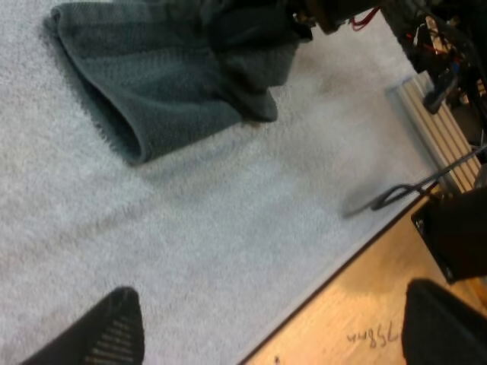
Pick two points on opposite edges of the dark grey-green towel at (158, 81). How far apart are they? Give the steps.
True size ≈ 16.6 cm
Edge pixels: (73, 84), (286, 77)
Size in pixels = √((286 - 73)² + (84 - 77)²) = 213 px
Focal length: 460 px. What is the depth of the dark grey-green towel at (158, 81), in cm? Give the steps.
Distance = focal length × true size / size in pixels = 460 × 16.6 / 213 = 35.8 cm
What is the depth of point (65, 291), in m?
0.288
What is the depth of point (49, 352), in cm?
7.6
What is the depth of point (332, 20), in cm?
31.9
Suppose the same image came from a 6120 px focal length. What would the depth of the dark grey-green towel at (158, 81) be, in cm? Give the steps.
Distance = focal length × true size / size in pixels = 6120 × 16.6 / 213 = 477.0 cm
